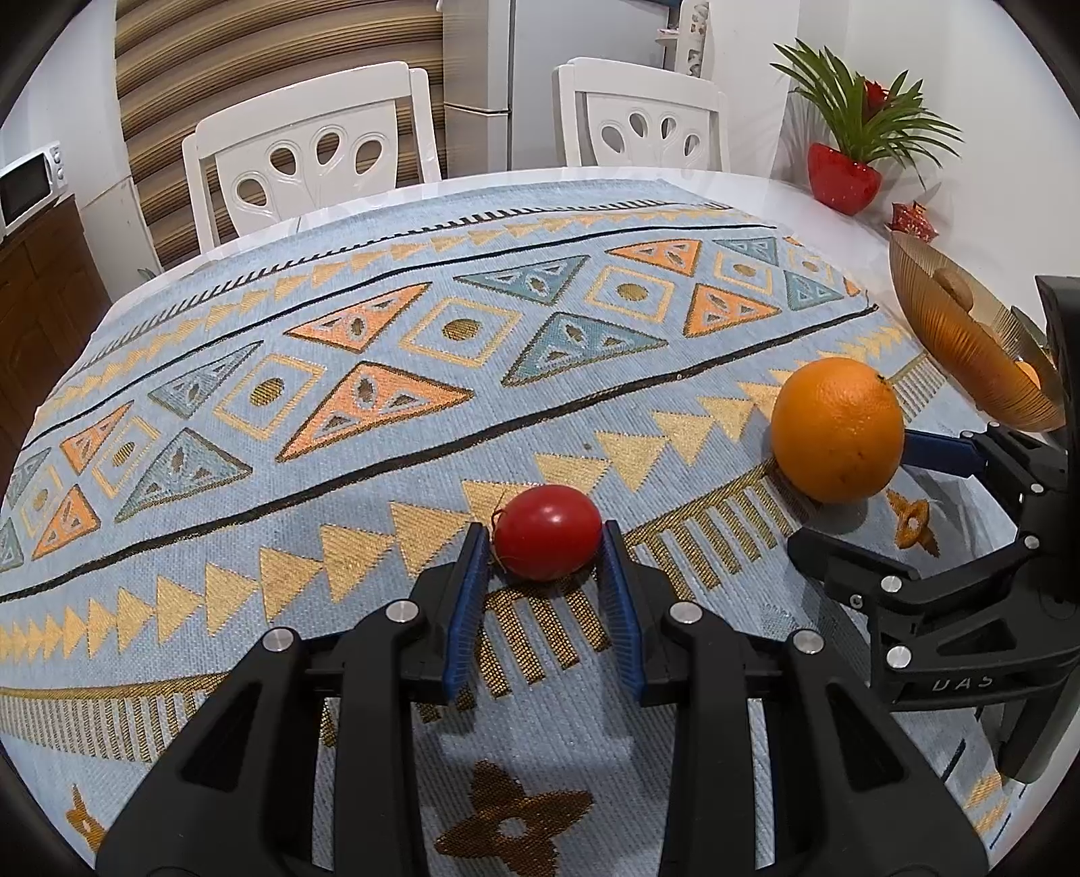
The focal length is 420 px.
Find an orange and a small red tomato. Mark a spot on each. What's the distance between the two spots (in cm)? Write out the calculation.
Orange: pixel (837, 432), depth ≈ 11.7 cm
Small red tomato: pixel (547, 531), depth ≈ 10.9 cm
Gap across the image ≈ 10.3 cm
Depth gap = 11.7 − 10.9 = 0.8 cm
Distance = √(gap across the image² + depth gap²) = √(10.3² + 0.8²) = 10.3 cm
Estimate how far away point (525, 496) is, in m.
0.12
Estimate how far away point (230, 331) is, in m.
0.20
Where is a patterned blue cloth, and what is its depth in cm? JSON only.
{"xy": [404, 432], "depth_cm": 15.6}
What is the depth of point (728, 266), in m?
0.26
